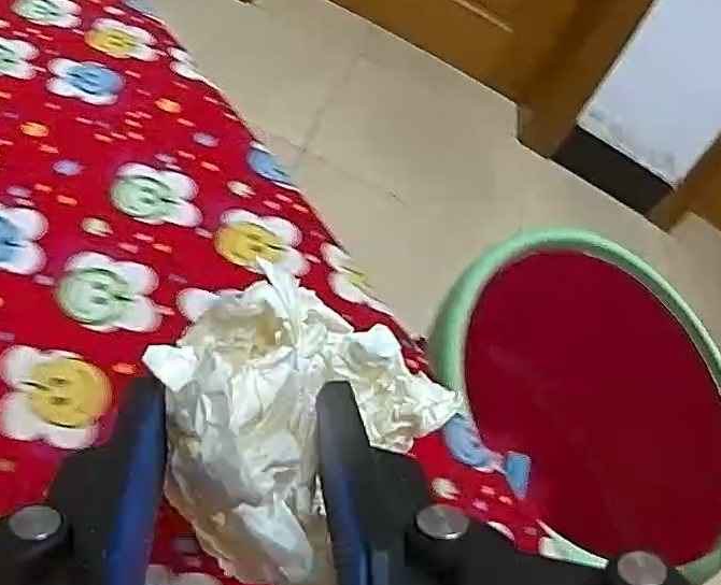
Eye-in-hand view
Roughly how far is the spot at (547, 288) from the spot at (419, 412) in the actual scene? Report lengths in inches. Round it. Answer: 14in
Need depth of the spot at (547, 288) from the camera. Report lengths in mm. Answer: 457mm
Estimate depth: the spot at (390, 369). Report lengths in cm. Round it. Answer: 13cm
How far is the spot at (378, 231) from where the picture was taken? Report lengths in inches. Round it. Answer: 48in
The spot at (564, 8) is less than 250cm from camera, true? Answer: yes
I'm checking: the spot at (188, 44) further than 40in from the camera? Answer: yes
